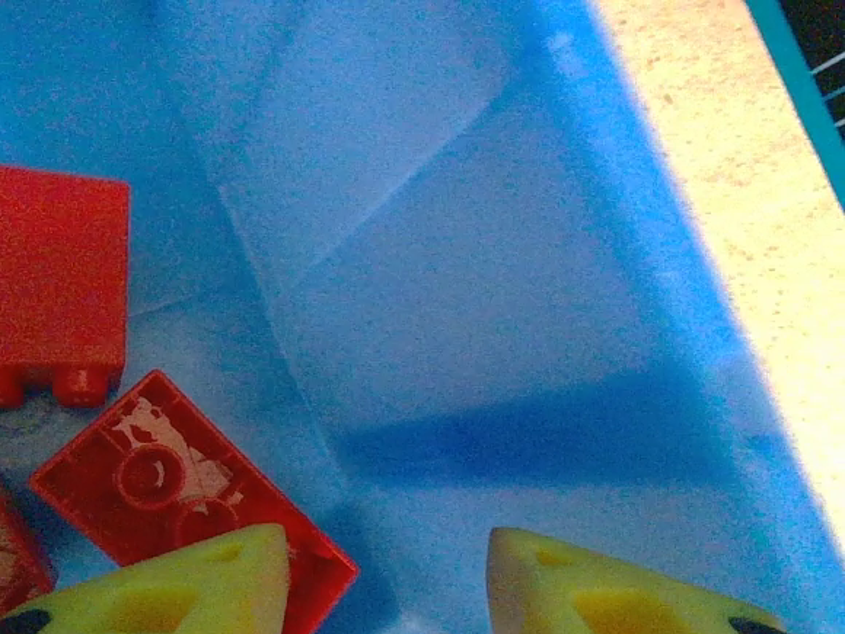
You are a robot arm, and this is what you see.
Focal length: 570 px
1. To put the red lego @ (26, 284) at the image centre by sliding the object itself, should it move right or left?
Right
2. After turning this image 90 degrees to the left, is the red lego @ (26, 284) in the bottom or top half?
Bottom
